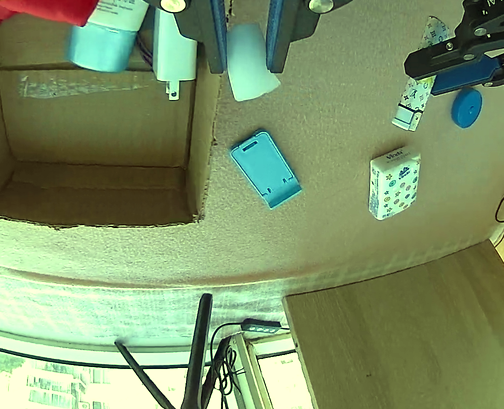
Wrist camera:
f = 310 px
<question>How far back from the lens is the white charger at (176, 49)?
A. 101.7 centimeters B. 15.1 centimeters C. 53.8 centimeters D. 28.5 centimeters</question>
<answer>B.</answer>
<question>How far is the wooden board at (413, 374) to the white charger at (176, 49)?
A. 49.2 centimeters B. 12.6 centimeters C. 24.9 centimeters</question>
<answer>A.</answer>
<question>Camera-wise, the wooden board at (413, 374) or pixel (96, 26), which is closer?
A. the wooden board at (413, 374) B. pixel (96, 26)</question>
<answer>B.</answer>
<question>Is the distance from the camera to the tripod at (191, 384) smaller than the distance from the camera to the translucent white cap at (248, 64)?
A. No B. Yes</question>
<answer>A.</answer>
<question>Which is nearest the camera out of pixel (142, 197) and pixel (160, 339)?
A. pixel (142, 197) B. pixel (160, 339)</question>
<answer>A.</answer>
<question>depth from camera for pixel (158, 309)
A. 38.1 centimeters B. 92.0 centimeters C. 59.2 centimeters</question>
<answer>A.</answer>
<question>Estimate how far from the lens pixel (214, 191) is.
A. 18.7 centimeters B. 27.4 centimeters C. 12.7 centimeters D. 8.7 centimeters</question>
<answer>B.</answer>
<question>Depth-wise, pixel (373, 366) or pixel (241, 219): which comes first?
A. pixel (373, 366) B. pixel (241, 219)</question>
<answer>B.</answer>
